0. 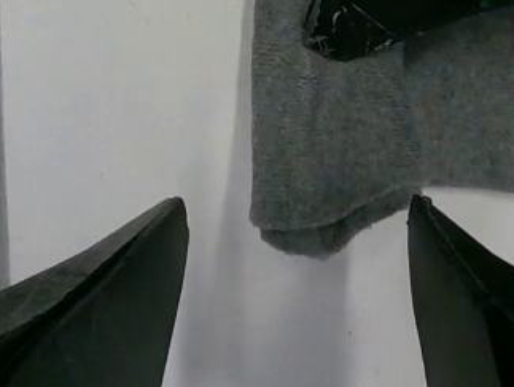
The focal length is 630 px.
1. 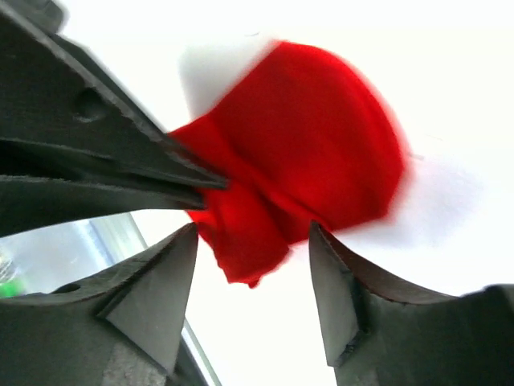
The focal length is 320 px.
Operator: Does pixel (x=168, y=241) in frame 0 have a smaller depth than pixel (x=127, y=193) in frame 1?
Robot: no
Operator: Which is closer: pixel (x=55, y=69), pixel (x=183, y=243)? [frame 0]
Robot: pixel (x=183, y=243)
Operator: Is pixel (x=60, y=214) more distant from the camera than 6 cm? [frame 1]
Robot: yes
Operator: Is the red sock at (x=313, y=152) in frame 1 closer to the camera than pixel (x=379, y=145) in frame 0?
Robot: yes
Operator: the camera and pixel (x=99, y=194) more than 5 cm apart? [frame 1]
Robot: yes
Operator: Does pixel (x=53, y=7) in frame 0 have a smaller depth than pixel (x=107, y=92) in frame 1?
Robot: no
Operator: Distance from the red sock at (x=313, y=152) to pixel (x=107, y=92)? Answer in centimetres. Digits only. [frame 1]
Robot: 8.2
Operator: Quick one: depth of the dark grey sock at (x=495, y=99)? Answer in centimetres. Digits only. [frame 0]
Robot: 18.4
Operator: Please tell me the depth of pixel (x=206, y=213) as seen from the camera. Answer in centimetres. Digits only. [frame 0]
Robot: 20.0
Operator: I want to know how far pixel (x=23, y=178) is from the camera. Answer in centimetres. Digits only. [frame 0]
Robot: 19.7
